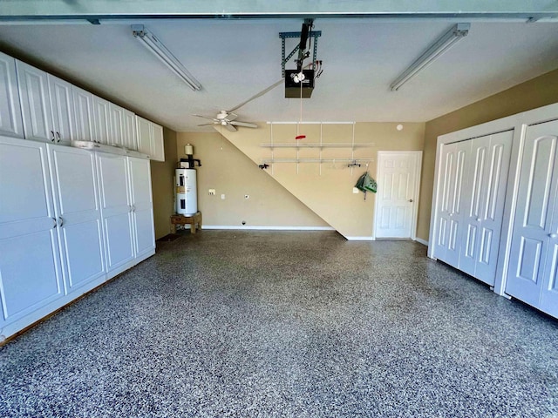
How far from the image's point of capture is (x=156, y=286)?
2996 mm

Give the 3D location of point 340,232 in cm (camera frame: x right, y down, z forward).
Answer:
(150, 58, 534)

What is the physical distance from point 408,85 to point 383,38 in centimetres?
131

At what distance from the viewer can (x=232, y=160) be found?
6039mm

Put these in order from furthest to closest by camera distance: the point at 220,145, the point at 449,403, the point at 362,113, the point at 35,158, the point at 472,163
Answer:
the point at 220,145 → the point at 362,113 → the point at 472,163 → the point at 35,158 → the point at 449,403

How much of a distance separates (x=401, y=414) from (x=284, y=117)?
183 inches

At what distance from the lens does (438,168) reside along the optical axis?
3.90m

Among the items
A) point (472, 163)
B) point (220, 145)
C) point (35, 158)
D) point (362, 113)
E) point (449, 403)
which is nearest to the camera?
point (449, 403)

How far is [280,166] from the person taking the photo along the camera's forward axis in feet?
16.9

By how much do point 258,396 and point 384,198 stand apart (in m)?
4.81

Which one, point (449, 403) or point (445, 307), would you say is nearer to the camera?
point (449, 403)

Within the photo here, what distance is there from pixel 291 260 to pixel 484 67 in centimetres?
364

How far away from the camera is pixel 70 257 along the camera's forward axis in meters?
2.53

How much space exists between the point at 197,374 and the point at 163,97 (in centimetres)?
366

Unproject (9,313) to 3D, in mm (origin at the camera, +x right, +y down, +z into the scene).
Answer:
(-2438, 941, 1983)

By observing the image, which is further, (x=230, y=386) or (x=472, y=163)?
(x=472, y=163)

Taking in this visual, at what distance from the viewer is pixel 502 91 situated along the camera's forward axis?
10.4 ft

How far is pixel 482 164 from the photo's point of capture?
3090 millimetres

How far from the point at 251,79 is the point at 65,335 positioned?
339 cm

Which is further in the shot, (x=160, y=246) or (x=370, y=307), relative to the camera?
(x=160, y=246)

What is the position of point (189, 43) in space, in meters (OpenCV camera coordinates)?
(-0.86, -1.58, 2.10)

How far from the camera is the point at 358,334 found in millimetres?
2084

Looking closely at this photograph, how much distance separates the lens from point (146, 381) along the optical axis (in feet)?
5.21
